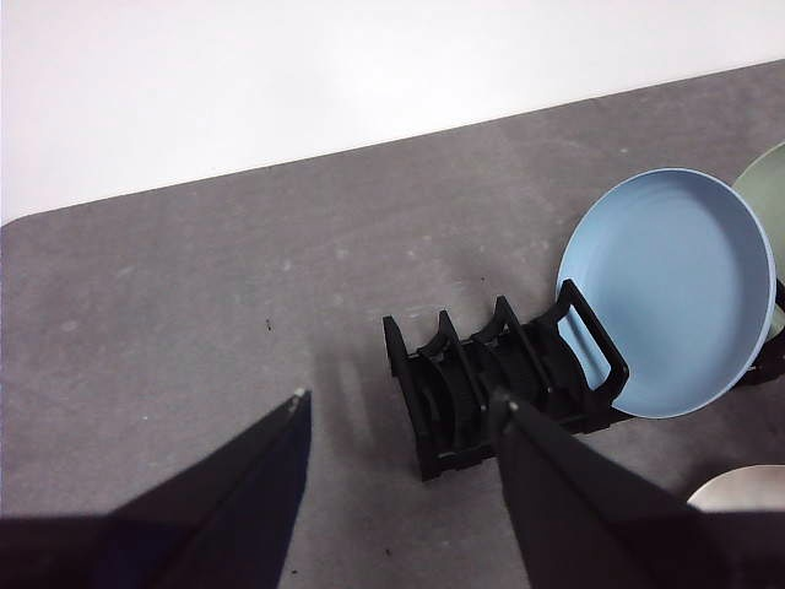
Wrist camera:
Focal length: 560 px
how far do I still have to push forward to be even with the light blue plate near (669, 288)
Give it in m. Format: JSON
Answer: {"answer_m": 0.34}
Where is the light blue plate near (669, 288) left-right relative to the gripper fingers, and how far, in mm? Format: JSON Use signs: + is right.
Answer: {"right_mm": 224}
